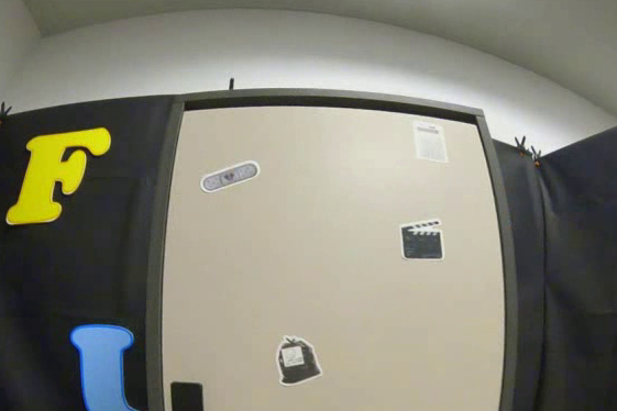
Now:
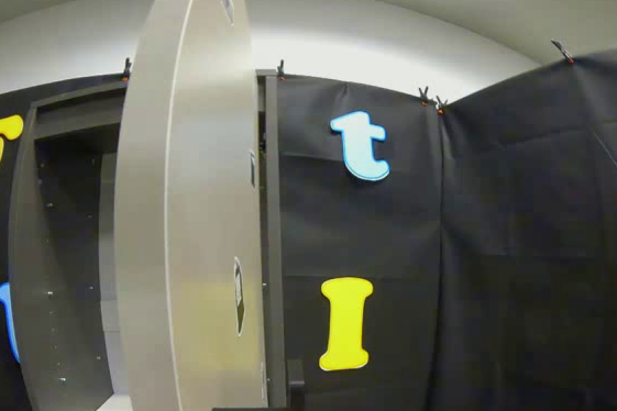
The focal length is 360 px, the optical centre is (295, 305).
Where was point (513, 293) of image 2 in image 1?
[614, 347]
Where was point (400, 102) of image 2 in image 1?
[500, 152]
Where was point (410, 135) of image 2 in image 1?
[512, 188]
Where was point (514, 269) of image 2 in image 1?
[615, 324]
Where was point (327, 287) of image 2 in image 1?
hidden
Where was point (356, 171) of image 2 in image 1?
hidden
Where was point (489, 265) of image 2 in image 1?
[593, 320]
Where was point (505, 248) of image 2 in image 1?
[607, 303]
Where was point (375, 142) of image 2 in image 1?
hidden
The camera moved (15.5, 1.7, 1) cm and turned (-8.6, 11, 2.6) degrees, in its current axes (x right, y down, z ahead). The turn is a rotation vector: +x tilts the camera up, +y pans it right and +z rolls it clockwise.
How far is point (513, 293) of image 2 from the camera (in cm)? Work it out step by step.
Match in image 1: (614, 347)
Lens distortion: too large to triangulate
Depth by eye ≈ 92.0 cm
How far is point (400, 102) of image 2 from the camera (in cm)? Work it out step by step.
Match in image 1: (500, 152)
Lens distortion: too large to triangulate
Depth by eye ≈ 111.8 cm
